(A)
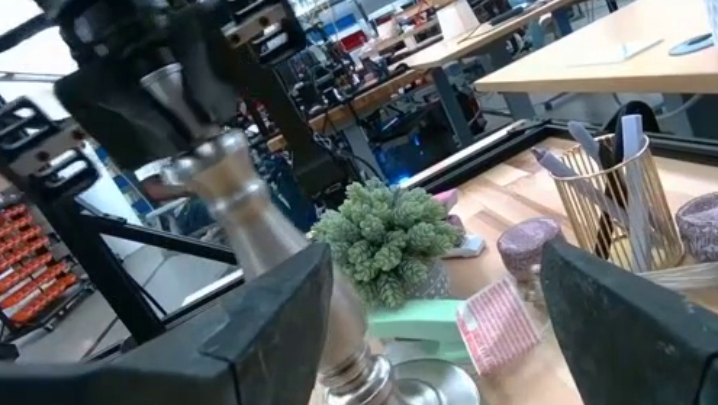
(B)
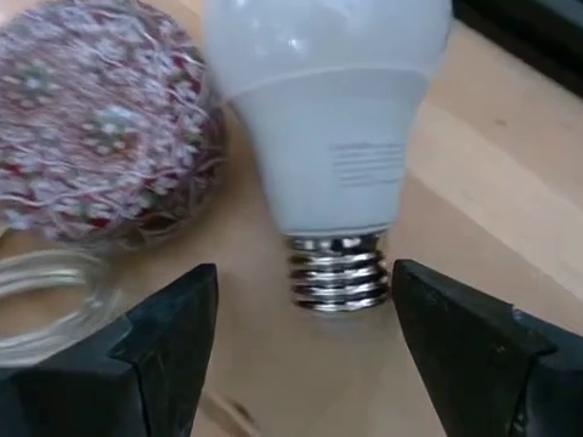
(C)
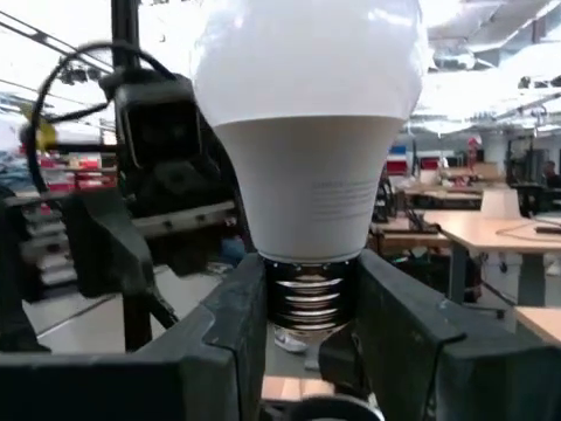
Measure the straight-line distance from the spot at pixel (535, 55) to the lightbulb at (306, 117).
Looks like 5047 millimeters.
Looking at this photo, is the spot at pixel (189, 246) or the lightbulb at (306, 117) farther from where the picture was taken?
The more distant is the spot at pixel (189, 246).
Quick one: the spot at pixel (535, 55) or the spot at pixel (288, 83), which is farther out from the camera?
I'd go with the spot at pixel (535, 55).
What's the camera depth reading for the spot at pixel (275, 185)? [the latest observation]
The spot at pixel (275, 185) sits about 91 millimeters away.
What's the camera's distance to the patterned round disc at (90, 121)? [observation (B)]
Approximately 79 millimeters.
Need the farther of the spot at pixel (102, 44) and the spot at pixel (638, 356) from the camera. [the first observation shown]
Probably the spot at pixel (102, 44).
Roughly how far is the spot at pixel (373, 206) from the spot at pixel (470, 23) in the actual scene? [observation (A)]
~2442 millimeters
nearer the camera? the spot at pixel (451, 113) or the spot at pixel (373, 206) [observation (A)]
The spot at pixel (373, 206) is in front.
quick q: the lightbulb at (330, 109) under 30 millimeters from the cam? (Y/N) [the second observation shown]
N
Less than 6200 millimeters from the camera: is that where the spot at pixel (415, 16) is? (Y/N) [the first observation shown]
Y
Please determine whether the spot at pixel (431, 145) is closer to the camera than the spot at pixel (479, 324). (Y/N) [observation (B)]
N
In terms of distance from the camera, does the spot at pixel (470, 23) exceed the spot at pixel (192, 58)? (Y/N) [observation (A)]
Y
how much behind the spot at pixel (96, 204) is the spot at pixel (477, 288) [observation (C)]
by 2711 millimeters
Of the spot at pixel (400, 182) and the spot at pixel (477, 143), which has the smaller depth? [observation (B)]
The spot at pixel (400, 182) is nearer the lens.
